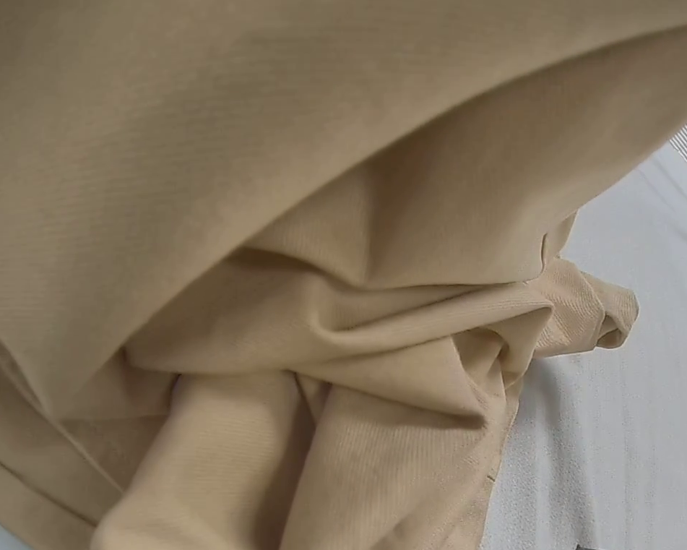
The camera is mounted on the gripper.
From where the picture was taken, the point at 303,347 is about 6.7 cm away.
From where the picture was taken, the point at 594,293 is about 15.0 cm away.
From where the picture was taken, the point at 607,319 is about 14.7 cm away.
